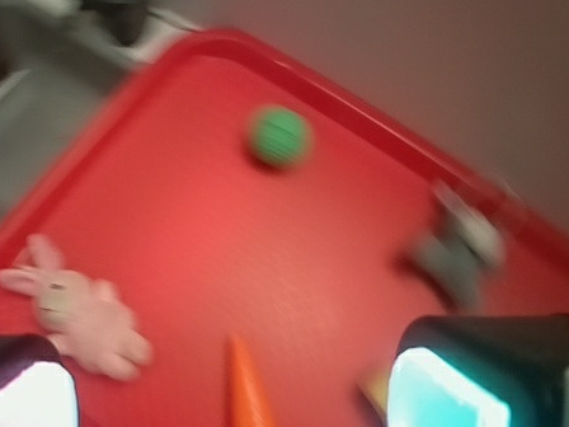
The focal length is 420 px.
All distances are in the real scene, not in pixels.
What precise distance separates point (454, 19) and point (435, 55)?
2.7 cm

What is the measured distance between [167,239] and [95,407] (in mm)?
115

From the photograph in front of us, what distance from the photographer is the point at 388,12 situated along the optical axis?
28.4 centimetres

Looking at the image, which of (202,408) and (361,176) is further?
(361,176)

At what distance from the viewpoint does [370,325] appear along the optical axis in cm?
29.2

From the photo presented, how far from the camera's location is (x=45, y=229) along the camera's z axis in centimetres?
26.6

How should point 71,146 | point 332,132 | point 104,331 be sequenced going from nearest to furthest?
1. point 104,331
2. point 71,146
3. point 332,132

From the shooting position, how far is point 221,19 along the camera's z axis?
1.098 ft

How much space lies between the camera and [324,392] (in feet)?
0.894

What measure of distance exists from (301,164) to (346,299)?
102 millimetres

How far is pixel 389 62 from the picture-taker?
309mm

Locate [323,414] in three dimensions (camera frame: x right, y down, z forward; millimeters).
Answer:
(25, 127, 268)

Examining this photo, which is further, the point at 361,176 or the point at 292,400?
the point at 361,176

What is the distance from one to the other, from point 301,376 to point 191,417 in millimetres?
74

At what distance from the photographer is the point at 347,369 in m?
0.280

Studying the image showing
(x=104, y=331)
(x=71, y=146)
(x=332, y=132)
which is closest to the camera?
(x=104, y=331)

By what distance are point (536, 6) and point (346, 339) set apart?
230 millimetres

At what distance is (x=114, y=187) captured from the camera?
11.21 inches

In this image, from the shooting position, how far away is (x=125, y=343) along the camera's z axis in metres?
0.227

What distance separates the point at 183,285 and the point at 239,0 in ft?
0.721

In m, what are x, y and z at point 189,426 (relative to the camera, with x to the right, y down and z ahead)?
(-0.056, 0.131, 0.249)

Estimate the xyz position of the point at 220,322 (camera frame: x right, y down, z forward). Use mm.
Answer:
(-41, 71, 272)
